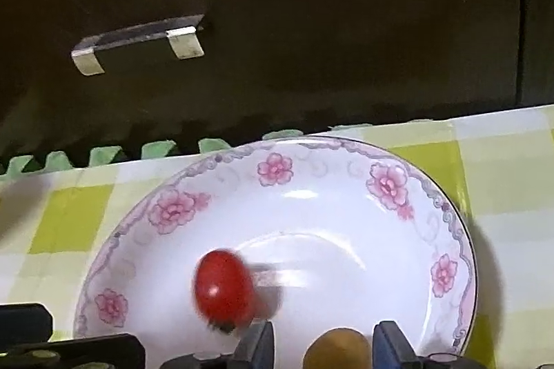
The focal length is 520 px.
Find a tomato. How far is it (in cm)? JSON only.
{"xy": [225, 299], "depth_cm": 22.6}
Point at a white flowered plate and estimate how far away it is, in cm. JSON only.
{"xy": [344, 234], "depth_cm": 25.7}
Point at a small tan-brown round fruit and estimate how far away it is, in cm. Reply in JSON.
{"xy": [337, 361], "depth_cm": 19.3}
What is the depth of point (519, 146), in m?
0.28
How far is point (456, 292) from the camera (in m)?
0.20
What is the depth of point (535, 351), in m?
0.20
